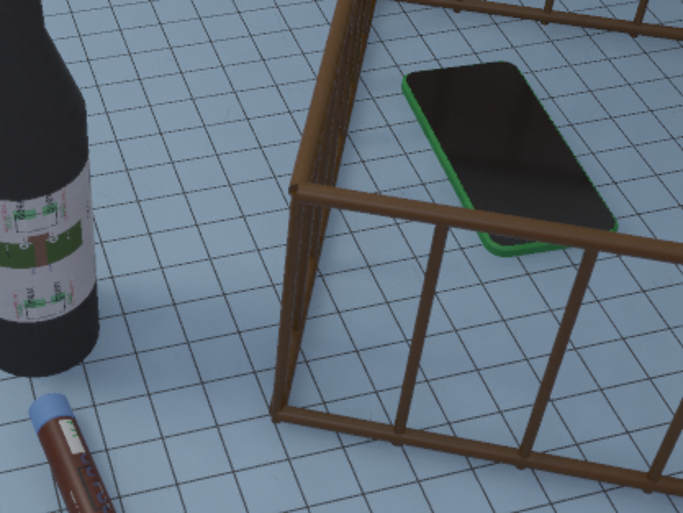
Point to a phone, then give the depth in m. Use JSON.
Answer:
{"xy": [503, 151], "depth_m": 0.727}

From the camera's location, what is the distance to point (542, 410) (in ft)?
1.816

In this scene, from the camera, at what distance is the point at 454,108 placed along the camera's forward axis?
75.0cm

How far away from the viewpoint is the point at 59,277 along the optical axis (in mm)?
551

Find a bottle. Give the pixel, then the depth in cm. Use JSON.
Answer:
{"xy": [18, 153], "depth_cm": 49.4}

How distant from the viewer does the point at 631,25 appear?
0.824 m

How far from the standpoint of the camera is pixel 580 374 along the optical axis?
2.059 feet

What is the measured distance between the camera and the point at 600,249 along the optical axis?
18.99 inches

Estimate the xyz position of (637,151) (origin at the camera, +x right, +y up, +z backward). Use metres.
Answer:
(0.169, 0.060, -0.750)

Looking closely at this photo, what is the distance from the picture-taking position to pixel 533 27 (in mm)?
830

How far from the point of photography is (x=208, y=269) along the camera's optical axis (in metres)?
0.652
